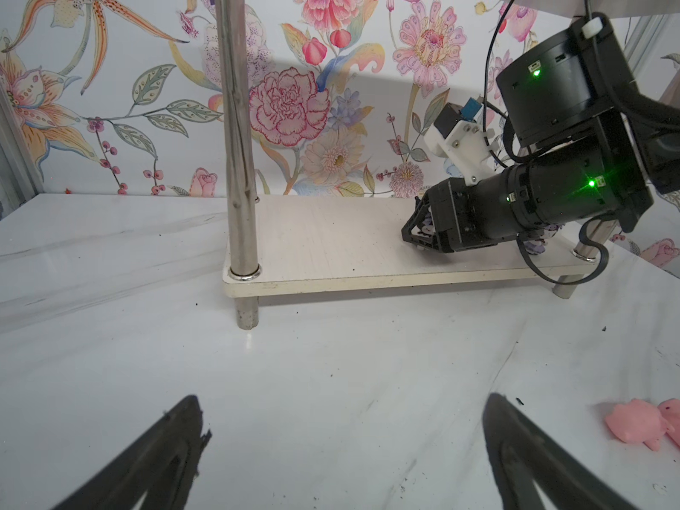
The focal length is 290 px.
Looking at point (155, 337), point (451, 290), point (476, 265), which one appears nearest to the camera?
point (155, 337)

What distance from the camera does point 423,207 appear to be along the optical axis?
32.0cm

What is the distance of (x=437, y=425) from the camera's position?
0.26 meters

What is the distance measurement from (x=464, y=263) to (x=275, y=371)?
0.798 feet

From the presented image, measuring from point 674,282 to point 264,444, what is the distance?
0.74 metres

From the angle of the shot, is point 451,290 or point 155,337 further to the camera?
point 451,290

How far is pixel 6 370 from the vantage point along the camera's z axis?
0.24 metres

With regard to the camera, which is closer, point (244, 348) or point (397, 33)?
point (244, 348)

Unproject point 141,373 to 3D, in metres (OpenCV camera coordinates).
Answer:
(-0.175, 0.097, 0.258)

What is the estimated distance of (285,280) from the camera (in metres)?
0.28

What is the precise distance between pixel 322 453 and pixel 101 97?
23.48 inches

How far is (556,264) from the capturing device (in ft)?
1.24

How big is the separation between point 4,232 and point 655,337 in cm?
88.3

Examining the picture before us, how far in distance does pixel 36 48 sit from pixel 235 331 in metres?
0.51

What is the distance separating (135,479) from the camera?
0.223 ft

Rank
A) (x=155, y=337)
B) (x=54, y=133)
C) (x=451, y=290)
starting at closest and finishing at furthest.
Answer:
(x=155, y=337)
(x=451, y=290)
(x=54, y=133)

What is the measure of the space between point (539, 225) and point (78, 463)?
0.39 m

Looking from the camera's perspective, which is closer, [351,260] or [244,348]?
[244,348]

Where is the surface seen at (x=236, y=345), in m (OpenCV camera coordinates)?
(-0.104, 0.085, 0.294)

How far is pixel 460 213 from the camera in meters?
0.28

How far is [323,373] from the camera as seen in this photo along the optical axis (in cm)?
28.1

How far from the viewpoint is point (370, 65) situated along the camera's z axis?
0.55 meters

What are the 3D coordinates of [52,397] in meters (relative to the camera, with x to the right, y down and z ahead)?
(-0.228, 0.105, 0.234)
